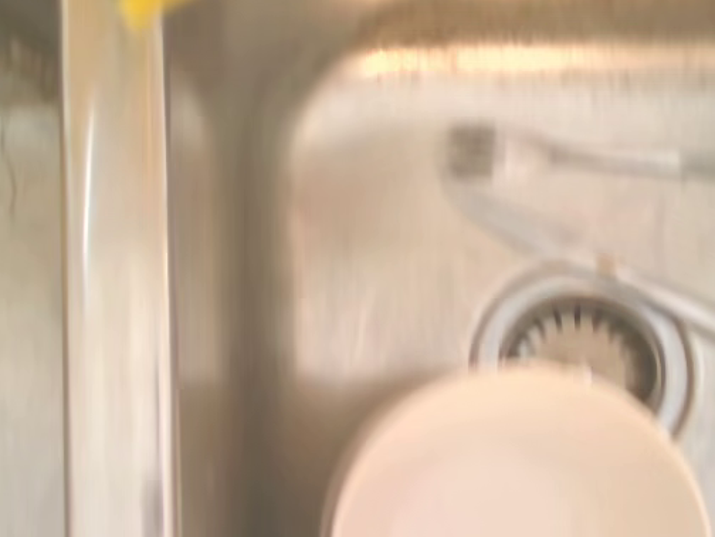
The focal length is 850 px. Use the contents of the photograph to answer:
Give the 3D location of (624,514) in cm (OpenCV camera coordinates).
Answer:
(11.6, 10.6, 36.6)

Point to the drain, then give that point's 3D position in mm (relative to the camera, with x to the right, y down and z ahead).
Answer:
(582, 340), at (121, 38, 454)

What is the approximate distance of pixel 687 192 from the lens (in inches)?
18.25

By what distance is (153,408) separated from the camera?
250 mm

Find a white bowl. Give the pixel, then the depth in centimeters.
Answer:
(519,497), 38.0 centimeters

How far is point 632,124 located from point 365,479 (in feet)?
0.822

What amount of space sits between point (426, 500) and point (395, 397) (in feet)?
0.260

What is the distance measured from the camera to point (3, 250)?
43.7 centimetres

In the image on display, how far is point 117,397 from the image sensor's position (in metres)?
0.247

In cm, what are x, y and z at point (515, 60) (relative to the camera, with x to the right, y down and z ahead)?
(8.6, -11.3, 46.2)

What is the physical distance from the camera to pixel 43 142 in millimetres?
441

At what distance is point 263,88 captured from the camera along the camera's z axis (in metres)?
0.448

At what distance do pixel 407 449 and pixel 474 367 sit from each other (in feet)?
0.339

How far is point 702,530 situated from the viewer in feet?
1.142

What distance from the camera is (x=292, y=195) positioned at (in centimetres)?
44.9

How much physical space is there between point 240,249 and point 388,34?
0.138m
